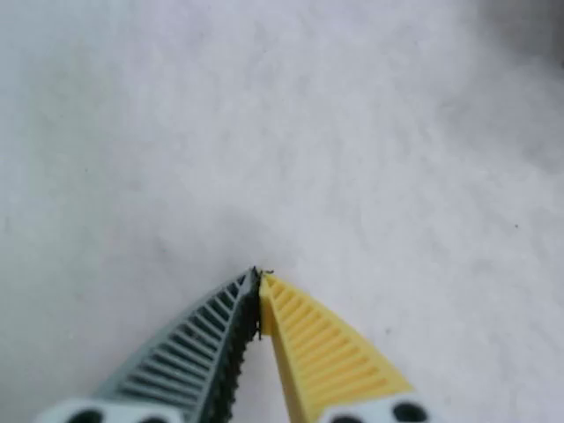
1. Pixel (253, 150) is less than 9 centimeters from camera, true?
no
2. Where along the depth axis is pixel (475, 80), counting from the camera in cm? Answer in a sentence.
I'd estimate 15.0 centimeters.
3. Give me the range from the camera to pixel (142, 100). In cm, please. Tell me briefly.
About 15.6 centimeters from the camera.
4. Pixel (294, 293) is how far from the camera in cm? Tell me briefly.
About 11.9 centimeters from the camera.
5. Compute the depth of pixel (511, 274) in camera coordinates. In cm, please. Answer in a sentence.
It's roughly 13.6 centimeters from the lens.
